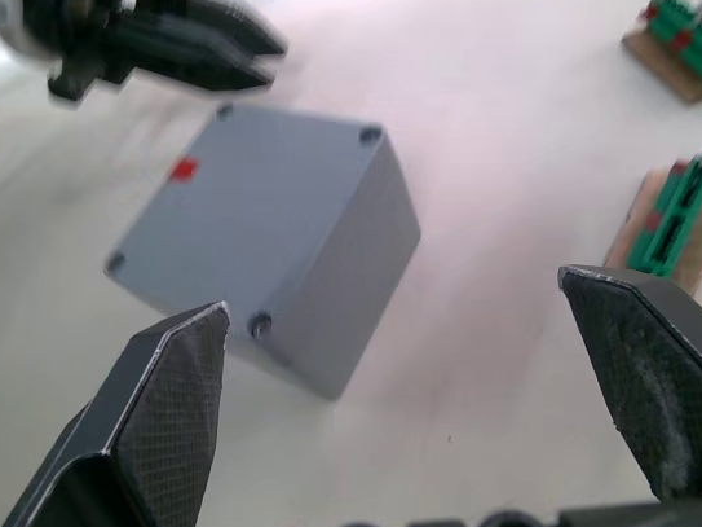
(1) Give me the depth of pixel (x=476, y=352). I need it in millimetres. Roughly is fine.
Solution: 157
(2) I'm wondering how far pixel (x=213, y=277) is from pixel (x=146, y=214). I need it in millimetres. Roughly is fine.
Solution: 41
(3) Which is further off, pixel (x=691, y=20) or pixel (x=634, y=367)?
Solution: pixel (x=691, y=20)
(4) Compared with pixel (x=146, y=214), is pixel (x=118, y=48) farther from the camera? Yes or no?
Solution: Yes.
(5) depth from camera for pixel (x=213, y=277)
I need it in millimetres. Roughly is fine.
Solution: 137
